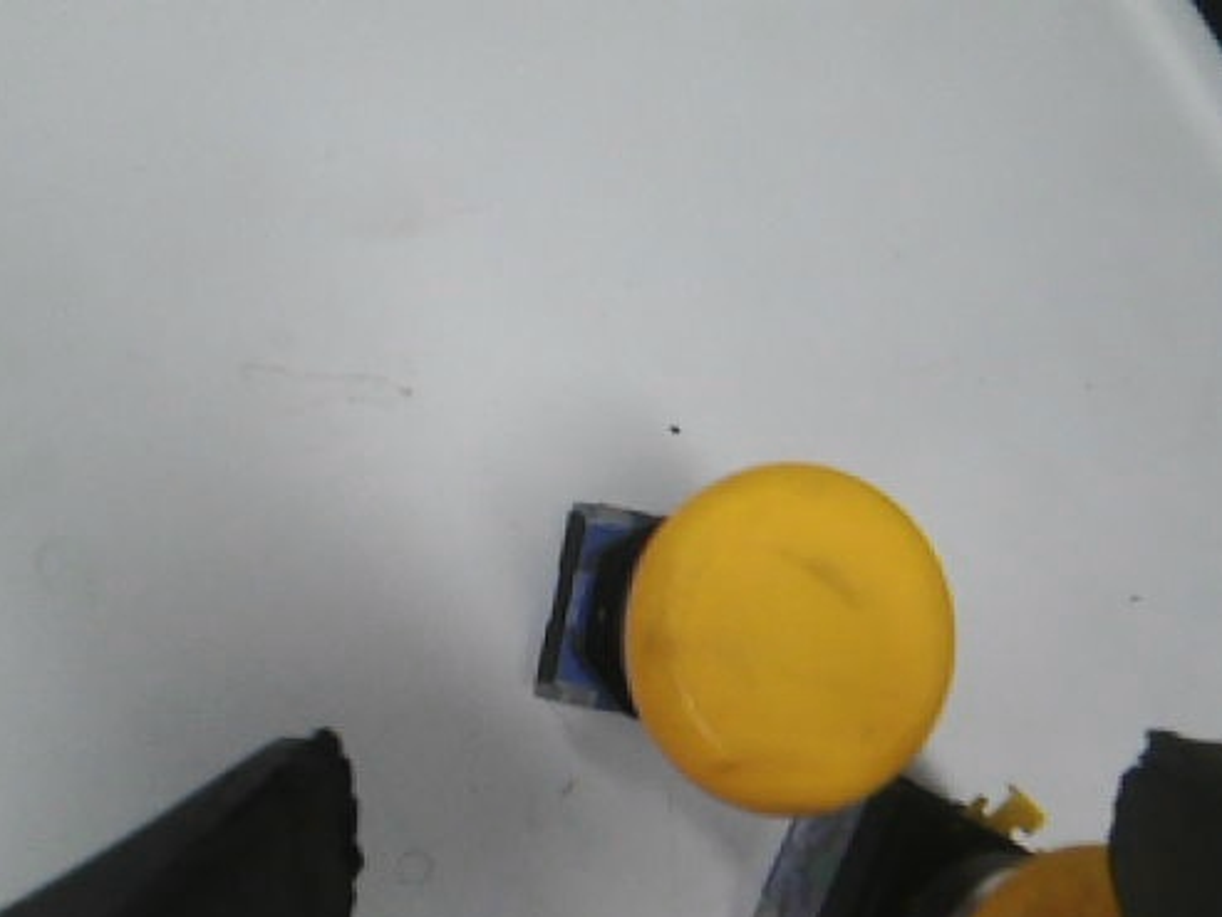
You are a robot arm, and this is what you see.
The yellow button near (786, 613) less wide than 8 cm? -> yes
